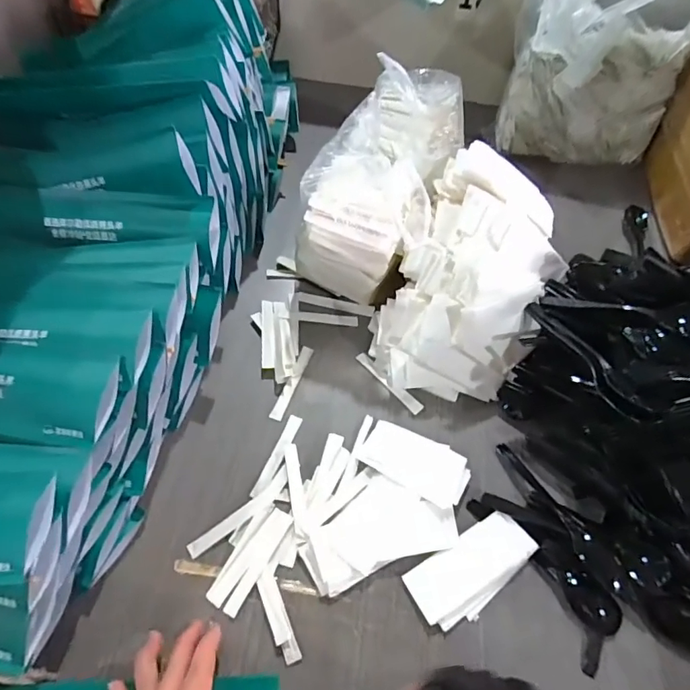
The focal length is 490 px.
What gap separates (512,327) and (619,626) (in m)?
0.280

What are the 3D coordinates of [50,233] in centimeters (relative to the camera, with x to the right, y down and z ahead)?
(-30.3, -11.4, 49.9)

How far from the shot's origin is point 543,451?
20.16 inches

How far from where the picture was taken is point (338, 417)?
0.502 meters

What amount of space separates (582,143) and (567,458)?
1.596 feet

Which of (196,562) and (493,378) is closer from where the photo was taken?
(196,562)

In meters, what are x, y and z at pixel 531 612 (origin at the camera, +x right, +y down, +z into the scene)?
(0.164, 0.235, 0.426)

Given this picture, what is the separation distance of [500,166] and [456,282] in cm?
15.2

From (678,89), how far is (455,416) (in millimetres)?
592

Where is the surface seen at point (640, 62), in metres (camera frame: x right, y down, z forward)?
(0.401, -0.383, 0.658)

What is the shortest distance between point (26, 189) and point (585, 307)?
0.587 metres

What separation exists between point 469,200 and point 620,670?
0.450m

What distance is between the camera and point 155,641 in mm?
378

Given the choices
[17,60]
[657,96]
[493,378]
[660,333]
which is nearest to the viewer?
[660,333]

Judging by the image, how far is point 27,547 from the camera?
330 millimetres

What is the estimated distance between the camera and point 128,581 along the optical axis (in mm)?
419

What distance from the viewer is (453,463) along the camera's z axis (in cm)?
47.9

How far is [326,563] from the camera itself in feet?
1.387

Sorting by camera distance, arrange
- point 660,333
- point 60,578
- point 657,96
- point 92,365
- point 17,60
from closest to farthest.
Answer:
point 60,578, point 92,365, point 660,333, point 17,60, point 657,96

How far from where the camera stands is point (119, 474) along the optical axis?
413 mm

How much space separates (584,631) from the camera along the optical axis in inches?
16.57

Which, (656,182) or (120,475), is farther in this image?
(656,182)

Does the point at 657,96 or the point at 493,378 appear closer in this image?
the point at 493,378
